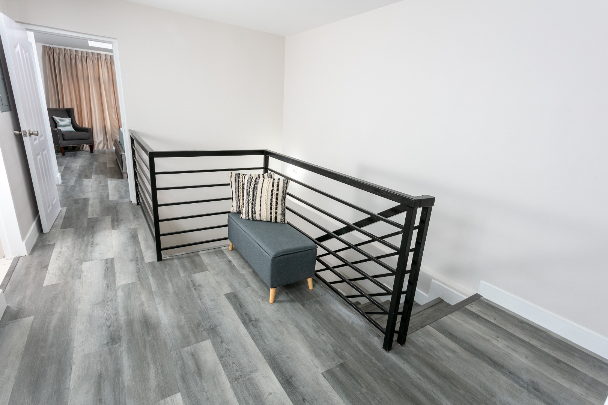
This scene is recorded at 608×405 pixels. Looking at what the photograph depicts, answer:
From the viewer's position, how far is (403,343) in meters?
1.72

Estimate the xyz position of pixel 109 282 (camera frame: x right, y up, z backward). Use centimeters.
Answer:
(-135, -56, -213)

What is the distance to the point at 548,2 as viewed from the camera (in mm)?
1850

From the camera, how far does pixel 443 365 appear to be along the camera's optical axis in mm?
1608

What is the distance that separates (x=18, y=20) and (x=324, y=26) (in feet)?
10.1

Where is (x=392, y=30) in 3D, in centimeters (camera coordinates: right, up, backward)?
(83, 161, -285)

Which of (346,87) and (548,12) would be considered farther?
(346,87)

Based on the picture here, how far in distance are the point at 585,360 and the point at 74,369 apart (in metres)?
2.70

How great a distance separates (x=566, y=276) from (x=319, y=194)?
2.70m

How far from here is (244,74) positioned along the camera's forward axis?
13.9ft

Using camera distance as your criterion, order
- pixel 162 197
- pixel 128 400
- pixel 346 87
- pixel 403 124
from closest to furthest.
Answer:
1. pixel 128 400
2. pixel 403 124
3. pixel 346 87
4. pixel 162 197

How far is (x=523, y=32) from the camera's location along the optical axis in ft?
6.48

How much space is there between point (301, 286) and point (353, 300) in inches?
64.9

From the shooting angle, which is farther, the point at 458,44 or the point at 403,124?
the point at 403,124

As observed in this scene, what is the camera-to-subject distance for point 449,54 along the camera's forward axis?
95.1 inches

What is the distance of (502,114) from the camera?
213cm

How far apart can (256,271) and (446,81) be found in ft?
6.93

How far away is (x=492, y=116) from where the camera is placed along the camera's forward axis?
2.18 metres

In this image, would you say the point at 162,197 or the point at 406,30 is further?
the point at 162,197

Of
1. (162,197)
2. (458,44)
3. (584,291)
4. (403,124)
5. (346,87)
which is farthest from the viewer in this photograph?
(162,197)

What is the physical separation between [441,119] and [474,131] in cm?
32

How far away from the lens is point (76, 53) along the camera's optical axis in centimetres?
709

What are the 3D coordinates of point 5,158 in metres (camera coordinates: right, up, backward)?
(-2.19, 0.32, -2.24)
